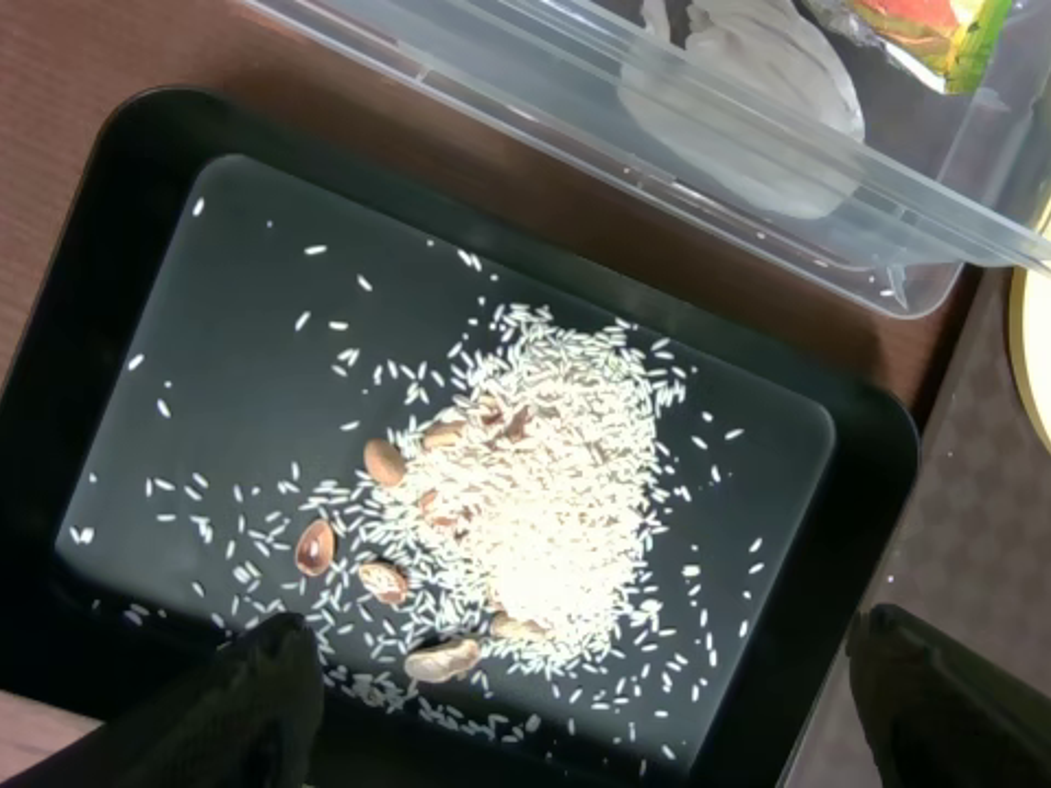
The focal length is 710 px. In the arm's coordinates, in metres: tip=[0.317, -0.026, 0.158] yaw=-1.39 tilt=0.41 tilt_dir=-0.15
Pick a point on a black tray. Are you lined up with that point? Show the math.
Black tray: at (31, 631)
Spot straight below the gripper: (513, 456)
Error right in the picture ~ -0.161 m
Error up in the picture ~ -0.057 m
Picture right, in the arm's axes = (cos(yaw), sin(yaw)) = (cos(-1.39), sin(-1.39)) = (0.180, -0.984)
Picture up, in the arm's axes = (-sin(yaw), cos(yaw)) = (0.984, 0.180)
Move = error right * picture right + error up * picture up = -0.161 * (0.180, -0.984) + (-0.057) * (0.984, 0.180) = (-0.085, 0.148) m
Goal = tip + move = (0.317, -0.026) + (-0.085, 0.148) = (0.232, 0.122) m
Length of the move = sqrt((-0.085)**2 + 0.148**2) = 0.171 m
Lined up (within 0.02 m)? 0.171 >= 0.02, so no
